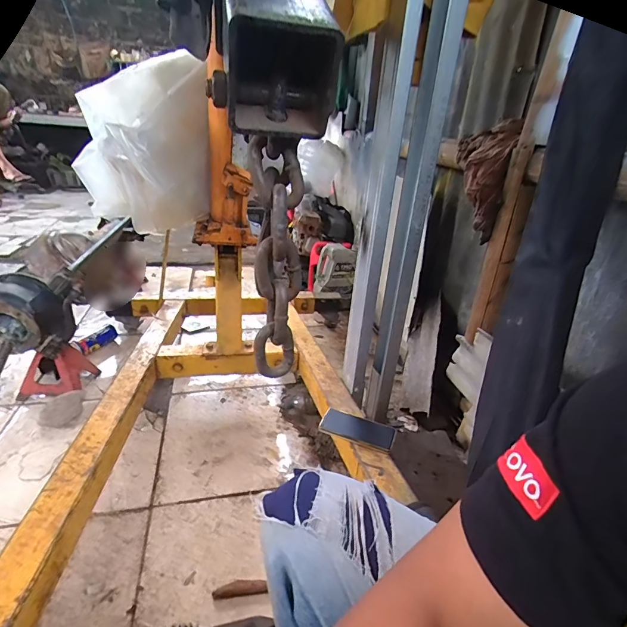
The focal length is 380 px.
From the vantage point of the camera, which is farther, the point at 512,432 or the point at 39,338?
the point at 39,338

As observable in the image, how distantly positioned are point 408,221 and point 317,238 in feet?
3.571

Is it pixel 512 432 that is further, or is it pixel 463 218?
pixel 463 218

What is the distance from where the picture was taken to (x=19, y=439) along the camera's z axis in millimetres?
980

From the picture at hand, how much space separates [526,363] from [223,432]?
78.3 cm

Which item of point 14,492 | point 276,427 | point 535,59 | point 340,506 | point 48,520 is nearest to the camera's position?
point 340,506

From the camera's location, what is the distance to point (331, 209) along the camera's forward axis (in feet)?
6.333

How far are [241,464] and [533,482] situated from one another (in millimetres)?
866

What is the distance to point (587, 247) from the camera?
644 mm

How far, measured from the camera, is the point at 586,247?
0.645 m

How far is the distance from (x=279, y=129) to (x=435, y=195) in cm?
107.1

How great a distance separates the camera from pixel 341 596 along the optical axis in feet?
1.189

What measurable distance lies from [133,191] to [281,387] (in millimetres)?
731

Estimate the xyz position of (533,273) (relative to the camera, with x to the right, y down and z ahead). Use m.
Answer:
(0.352, -0.063, 0.614)

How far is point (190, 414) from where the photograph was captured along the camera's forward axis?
44.24 inches

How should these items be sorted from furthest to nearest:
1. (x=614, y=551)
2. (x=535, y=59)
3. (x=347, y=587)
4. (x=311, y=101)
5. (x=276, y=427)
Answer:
(x=276, y=427) > (x=535, y=59) > (x=347, y=587) > (x=311, y=101) > (x=614, y=551)

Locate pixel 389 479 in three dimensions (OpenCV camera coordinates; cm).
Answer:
(14.7, 32.1, 74.3)

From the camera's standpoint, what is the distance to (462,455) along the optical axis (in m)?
1.017

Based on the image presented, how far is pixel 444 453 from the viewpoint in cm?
94.4

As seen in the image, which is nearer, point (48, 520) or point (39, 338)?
point (48, 520)

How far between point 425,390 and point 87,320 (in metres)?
1.315

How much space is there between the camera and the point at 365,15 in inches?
25.14

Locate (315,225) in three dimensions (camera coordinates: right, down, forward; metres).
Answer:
(0.010, -0.423, 1.846)
